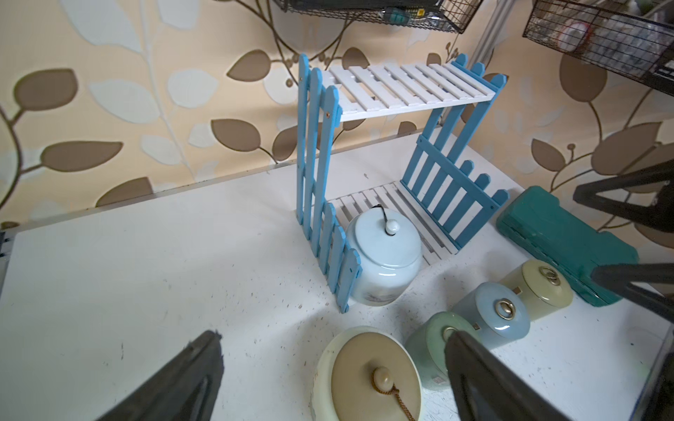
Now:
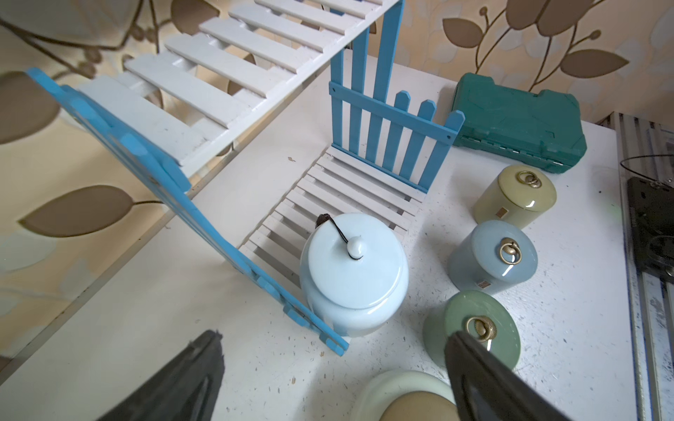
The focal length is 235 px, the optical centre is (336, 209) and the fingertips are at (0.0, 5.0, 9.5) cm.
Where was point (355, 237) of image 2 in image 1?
[394, 220]
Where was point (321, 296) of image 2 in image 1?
[355, 244]
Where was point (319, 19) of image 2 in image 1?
[434, 89]
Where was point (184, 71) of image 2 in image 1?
[352, 82]
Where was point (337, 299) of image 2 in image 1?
[365, 250]
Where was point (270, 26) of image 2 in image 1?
[404, 81]
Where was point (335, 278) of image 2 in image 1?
[370, 238]
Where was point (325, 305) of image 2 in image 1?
[355, 250]
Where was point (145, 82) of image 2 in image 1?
[334, 78]
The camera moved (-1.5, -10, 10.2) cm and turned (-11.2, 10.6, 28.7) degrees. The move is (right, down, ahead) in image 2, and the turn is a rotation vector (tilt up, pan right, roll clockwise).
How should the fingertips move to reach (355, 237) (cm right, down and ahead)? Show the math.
In image 1: (394, 220)
Lens distortion: small
Without the rotation = (394, 220) rotated by (11.2, -10.6, -28.7) degrees = (339, 157)
Shift in y = 157 - 237 = -80 px
Pixels from centre = 157 - 209 = -52 px
Depth = (focal length · move down - pixels from centre · move ahead) / shift = (235 · (-10) - (-52) · 10.2) / (-80) = (-2350 - (-530.4)) / (-80) = -1819.6 / (-80) = 22.7 cm
Right of the camera = (x - centre x) · depth / focal length = (355 - 336) · 22.7 / 235 = 1.8 cm
Down from the camera = (y - centre y) · depth / focal length = (237 - 209) · 22.7 / 235 = 2.7 cm
Offset = (right, down, depth) - fingertips = (1.8, 2.7, 22.7) - (0.0, 5.0, 9.5) = (1.8, -2.3, 13.2) cm
Is that point where the fingertips would close? no
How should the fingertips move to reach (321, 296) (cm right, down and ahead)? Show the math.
In image 1: (355, 244)
Lens distortion: small
Without the rotation = (355, 244) rotated by (11.2, -10.6, -28.7) degrees = (316, 197)
Shift in y = 197 - 296 = -99 px
Pixels from centre = 197 - 209 = -12 px
Depth = (focal length · move down - pixels from centre · move ahead) / shift = (235 · (-10) - (-12) · 10.2) / (-99) = (-2350 - (-122.4)) / (-99) = -2227.6 / (-99) = 22.5 cm
Right of the camera ≈ -1.4 cm
Down from the camera ≈ 7.8 cm
Offset = (right, down, depth) - fingertips = (-1.4, 7.8, 22.5) - (0.0, 5.0, 9.5) = (-1.4, 2.8, 13.0) cm
Is that point where the fingertips would close? no
